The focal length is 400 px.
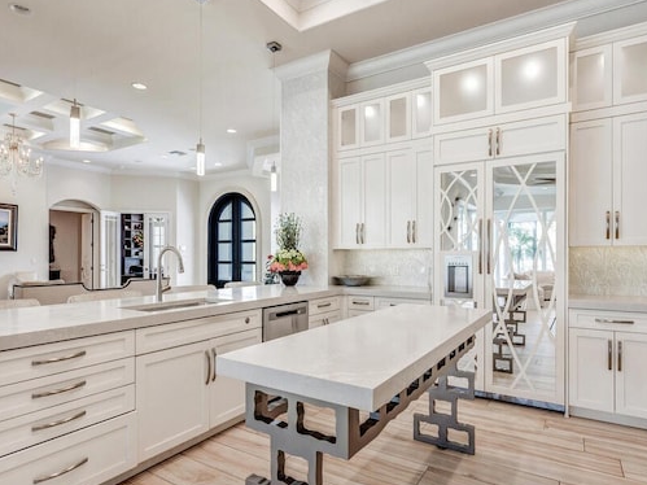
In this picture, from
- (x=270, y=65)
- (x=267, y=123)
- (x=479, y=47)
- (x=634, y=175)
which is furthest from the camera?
(x=267, y=123)

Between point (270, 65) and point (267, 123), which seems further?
point (267, 123)

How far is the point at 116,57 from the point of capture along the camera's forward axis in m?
4.29

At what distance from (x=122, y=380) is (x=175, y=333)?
38 centimetres

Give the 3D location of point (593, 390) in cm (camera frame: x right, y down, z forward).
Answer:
(193, 106, 280)

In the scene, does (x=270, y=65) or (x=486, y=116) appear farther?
(x=270, y=65)

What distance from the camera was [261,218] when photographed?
9.47 meters

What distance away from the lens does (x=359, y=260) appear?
176 inches

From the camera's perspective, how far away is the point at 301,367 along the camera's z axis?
123 cm

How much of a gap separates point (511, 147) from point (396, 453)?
2381mm

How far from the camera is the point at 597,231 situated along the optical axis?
2968mm

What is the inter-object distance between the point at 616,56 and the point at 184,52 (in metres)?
3.81

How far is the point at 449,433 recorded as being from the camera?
266cm

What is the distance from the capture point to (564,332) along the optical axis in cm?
291

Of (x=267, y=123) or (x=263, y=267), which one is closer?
(x=267, y=123)

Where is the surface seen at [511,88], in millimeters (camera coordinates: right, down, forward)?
(1481, -1204, 3160)

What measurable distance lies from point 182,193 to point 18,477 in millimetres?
8876

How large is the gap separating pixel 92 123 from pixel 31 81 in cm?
175

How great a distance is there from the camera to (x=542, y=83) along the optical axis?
9.95 ft

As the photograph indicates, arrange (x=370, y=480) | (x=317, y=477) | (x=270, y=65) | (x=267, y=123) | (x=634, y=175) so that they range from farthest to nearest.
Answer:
(x=267, y=123) > (x=270, y=65) > (x=634, y=175) > (x=370, y=480) > (x=317, y=477)

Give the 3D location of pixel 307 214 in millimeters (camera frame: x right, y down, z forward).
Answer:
(-165, -297, 4350)

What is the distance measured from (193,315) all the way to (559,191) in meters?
2.70

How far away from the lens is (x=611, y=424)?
2738 millimetres
